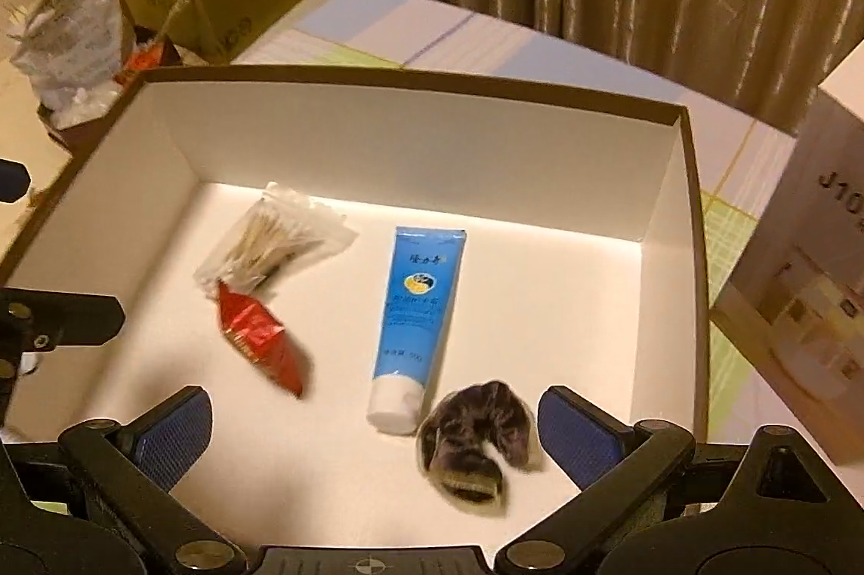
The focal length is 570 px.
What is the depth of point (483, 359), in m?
0.315
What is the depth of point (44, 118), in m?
0.979
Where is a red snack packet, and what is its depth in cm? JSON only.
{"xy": [255, 333], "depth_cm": 30.7}
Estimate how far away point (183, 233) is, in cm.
41.0
